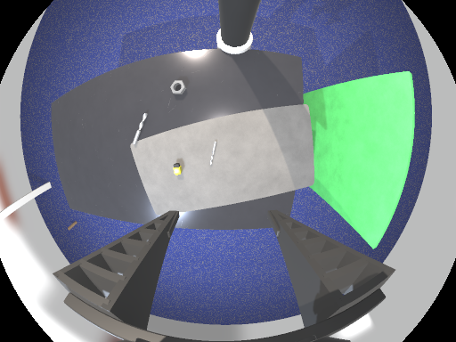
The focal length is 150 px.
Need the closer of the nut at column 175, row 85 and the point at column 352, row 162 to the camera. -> nut at column 175, row 85
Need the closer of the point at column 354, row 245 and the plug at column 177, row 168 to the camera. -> plug at column 177, row 168
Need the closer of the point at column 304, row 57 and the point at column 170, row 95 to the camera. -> point at column 170, row 95
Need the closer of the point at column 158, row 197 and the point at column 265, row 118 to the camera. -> point at column 265, row 118
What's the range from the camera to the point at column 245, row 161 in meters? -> 0.388
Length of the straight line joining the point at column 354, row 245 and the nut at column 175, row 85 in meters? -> 2.828
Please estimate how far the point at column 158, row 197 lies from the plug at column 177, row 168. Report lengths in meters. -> 0.129
